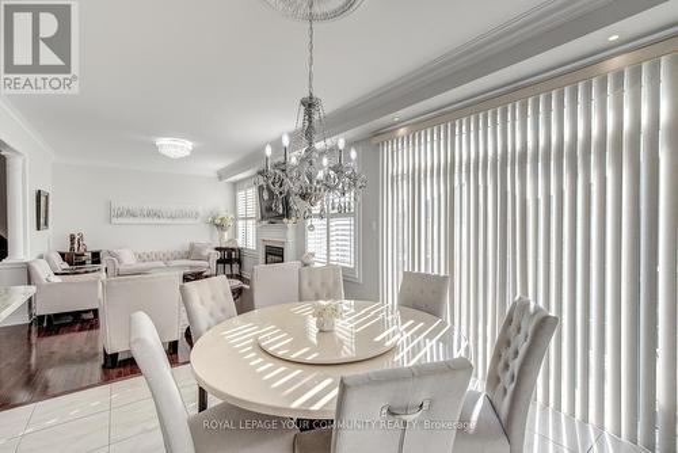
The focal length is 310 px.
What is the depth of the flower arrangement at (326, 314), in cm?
188.6
